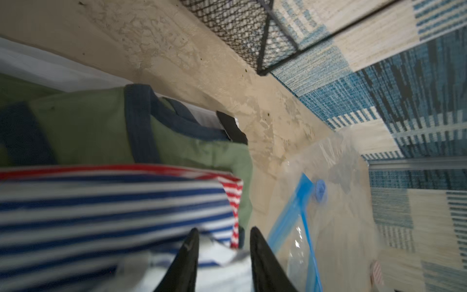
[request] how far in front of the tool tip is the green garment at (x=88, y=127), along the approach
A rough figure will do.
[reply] Estimated 4 cm.
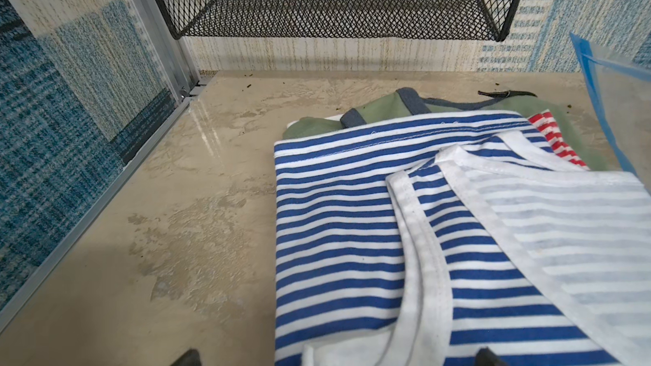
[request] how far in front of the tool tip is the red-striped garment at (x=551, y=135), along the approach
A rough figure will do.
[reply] Estimated 14 cm.
